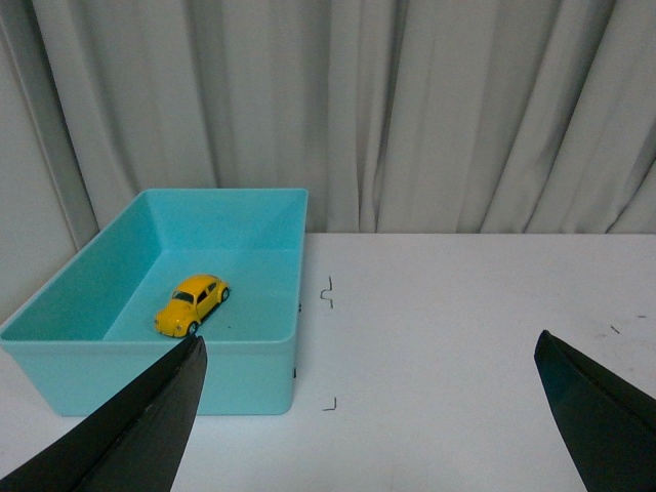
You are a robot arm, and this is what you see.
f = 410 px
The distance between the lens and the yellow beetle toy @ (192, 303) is 45.2 cm.
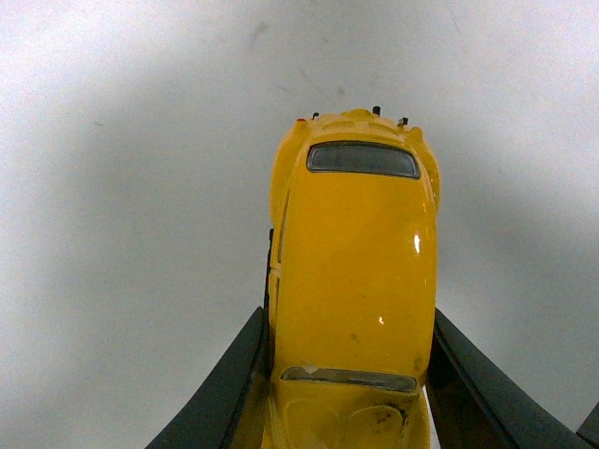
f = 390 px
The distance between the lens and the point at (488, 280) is 17.3 cm.
